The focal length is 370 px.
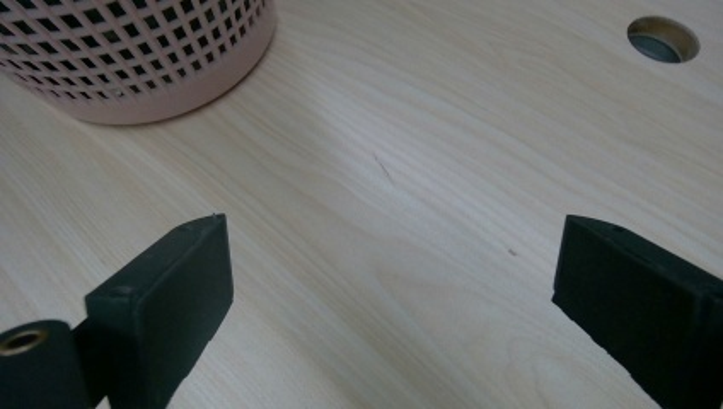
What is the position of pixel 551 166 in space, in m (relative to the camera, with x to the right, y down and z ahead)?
(0.119, -0.024, 0.230)

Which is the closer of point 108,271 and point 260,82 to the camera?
point 108,271

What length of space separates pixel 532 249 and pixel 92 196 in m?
0.263

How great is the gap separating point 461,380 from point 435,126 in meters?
0.151

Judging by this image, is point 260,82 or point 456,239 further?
point 260,82

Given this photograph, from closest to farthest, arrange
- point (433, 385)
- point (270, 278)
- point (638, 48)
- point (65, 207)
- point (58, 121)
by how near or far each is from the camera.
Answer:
1. point (433, 385)
2. point (270, 278)
3. point (65, 207)
4. point (58, 121)
5. point (638, 48)

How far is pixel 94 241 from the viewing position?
21.4 cm

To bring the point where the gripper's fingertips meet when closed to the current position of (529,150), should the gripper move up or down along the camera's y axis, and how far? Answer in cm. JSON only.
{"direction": "up", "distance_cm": 4.0}

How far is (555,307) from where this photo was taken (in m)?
0.193

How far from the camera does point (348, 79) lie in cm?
26.2

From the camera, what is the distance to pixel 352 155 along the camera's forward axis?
0.235 metres

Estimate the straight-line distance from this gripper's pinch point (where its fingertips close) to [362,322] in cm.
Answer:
9.7

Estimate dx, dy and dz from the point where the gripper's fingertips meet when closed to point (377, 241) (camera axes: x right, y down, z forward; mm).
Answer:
(1, 14, 98)

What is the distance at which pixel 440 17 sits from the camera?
0.944 ft

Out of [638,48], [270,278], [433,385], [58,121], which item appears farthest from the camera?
[638,48]

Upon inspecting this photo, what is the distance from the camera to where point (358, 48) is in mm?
275

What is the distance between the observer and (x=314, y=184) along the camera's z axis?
8.91 inches

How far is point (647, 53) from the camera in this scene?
0.907 feet

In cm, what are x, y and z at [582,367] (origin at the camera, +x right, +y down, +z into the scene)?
(10.9, 8.1, 18.1)

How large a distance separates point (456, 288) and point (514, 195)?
69 mm

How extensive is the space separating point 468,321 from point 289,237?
0.107 meters

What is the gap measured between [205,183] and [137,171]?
0.152 feet

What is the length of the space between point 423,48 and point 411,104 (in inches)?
2.14

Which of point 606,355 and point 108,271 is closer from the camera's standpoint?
point 606,355

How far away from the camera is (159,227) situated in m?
0.216

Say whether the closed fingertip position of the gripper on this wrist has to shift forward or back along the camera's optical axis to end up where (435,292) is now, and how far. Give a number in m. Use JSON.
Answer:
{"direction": "forward", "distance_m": 0.086}

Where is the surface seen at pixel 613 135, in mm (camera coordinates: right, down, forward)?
(164, -45, 239)
